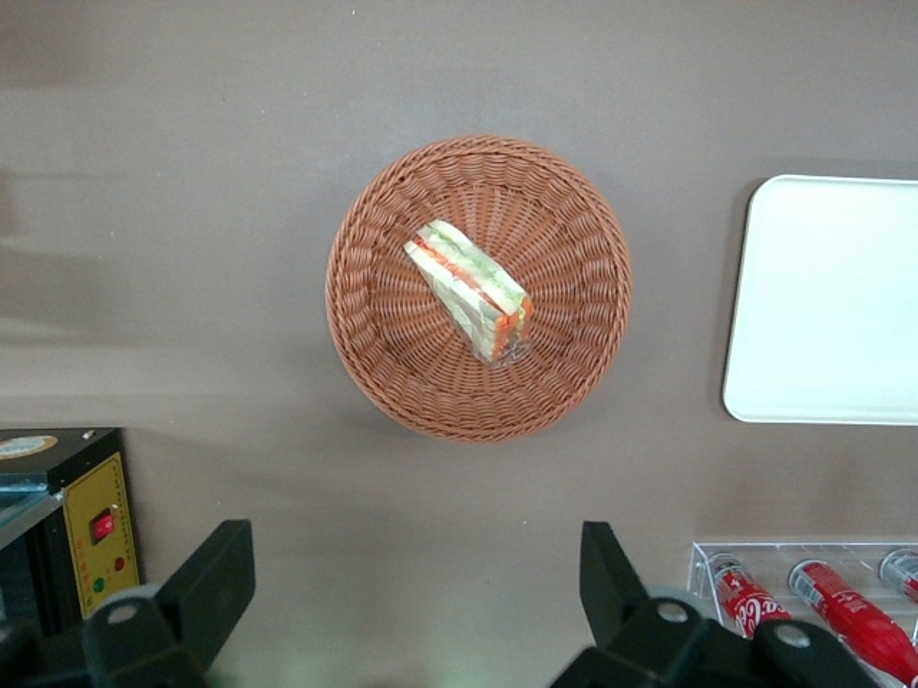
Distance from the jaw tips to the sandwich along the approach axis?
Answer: 326 millimetres
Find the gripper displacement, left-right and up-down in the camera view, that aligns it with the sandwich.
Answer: 21 millimetres right; 52 millimetres up
